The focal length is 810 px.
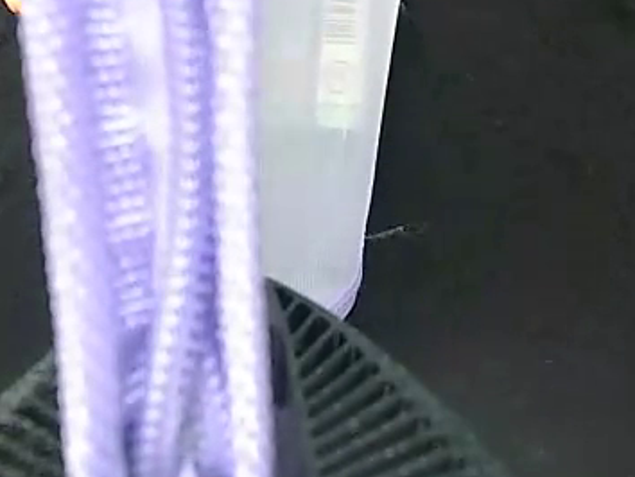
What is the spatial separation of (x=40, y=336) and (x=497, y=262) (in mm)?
155

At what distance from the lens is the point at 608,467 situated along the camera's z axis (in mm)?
295

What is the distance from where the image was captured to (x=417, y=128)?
0.889 ft

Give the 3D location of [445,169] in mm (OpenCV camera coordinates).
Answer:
(43, -23, 274)

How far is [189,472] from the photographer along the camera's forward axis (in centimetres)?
10.4

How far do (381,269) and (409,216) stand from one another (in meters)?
0.02

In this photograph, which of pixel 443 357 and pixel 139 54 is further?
pixel 443 357

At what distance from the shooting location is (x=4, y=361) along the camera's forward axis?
0.879 feet

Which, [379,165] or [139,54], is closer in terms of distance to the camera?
[139,54]

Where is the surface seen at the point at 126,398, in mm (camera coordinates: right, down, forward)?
(-24, 20, 100)

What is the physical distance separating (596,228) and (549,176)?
24 mm

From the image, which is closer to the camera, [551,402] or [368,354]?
[368,354]

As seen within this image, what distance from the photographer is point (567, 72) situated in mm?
273

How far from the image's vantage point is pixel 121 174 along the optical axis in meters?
0.10

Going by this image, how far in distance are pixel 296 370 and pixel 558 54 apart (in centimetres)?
19.8

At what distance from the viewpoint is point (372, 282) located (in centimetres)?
27.7

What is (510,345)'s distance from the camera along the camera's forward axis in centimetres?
28.5

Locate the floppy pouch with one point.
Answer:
(325,43)
